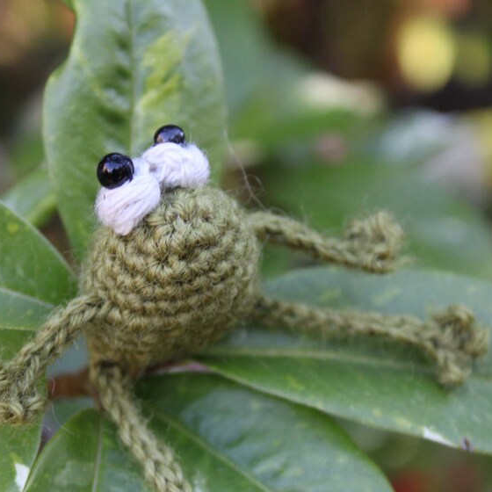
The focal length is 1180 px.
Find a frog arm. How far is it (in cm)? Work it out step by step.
Position in the image: (410, 330)
Endpoints: (256, 307), (486, 348)
Size in the image = sqrt((486 - 256)**2 + (348 - 307)**2) = 234 px
Physical size ~ 3.9 cm
Depth = focal length * physical size / size in the image = 1180 * 3.9 / 234 = 19.7 cm
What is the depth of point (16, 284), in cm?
18.3
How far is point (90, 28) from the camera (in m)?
0.194
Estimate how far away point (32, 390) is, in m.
0.172
